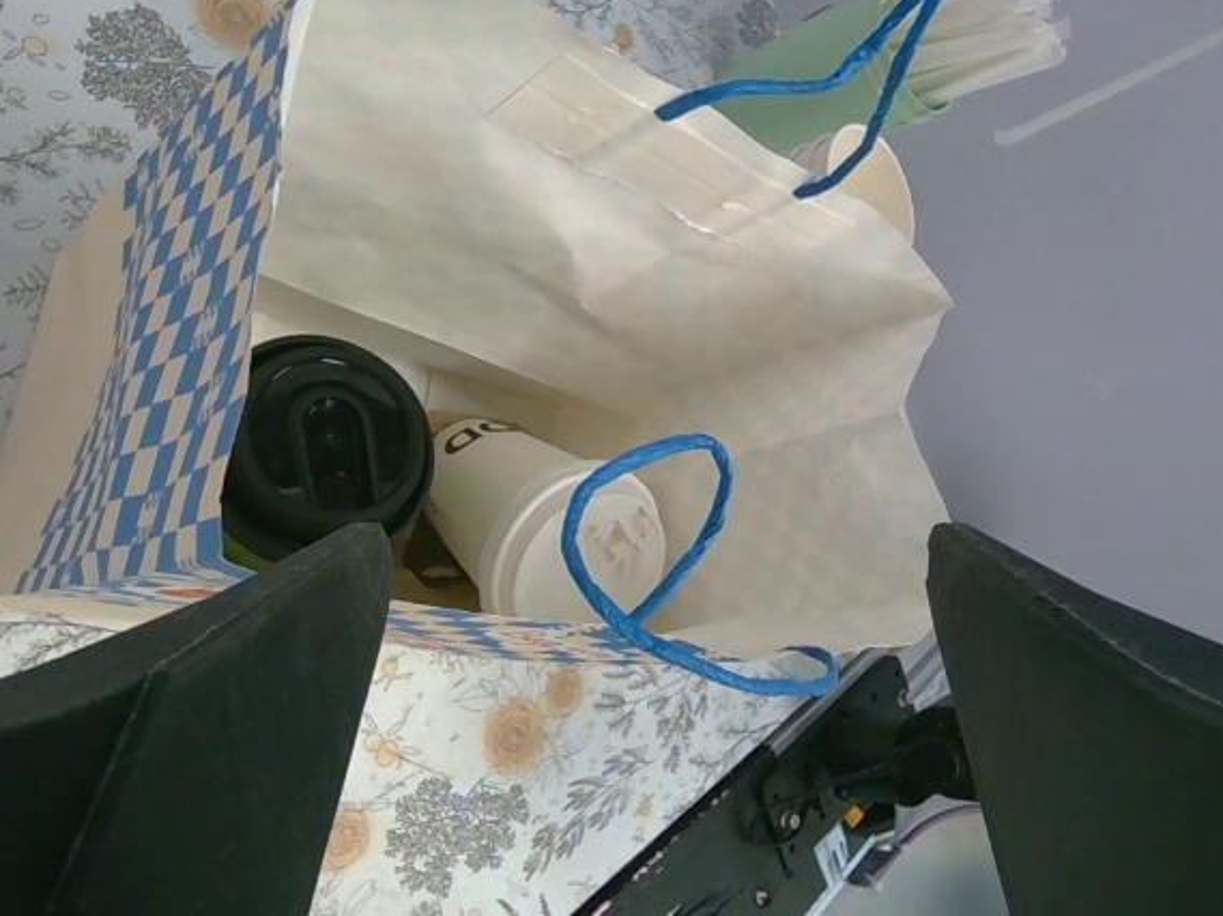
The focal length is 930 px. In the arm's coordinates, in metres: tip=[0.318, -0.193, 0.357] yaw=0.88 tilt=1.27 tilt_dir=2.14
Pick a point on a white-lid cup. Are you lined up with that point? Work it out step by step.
White-lid cup: pixel (501, 487)
Spot straight below the gripper: (93, 610)
Offset right in the image ≈ 0.126 m
Offset up in the image ≈ 0.055 m
Image right, in the arm's axes = (cos(yaw), sin(yaw)) = (cos(0.88), sin(0.88)) = (0.637, 0.771)
Image up, in the arm's axes = (-sin(yaw), cos(yaw)) = (-0.771, 0.637)
Move = offset right * image right + offset up * image up = 0.126 * (0.637, 0.771) + 0.055 * (-0.771, 0.637) = (0.038, 0.132) m
Target = tip + move = (0.318, -0.193) + (0.038, 0.132) = (0.356, -0.061) m
Distance to move = sqrt(0.038^2 + 0.132^2) = 0.137 m
Lined up (within 0.02 m)? 0.137 >= 0.02, so no
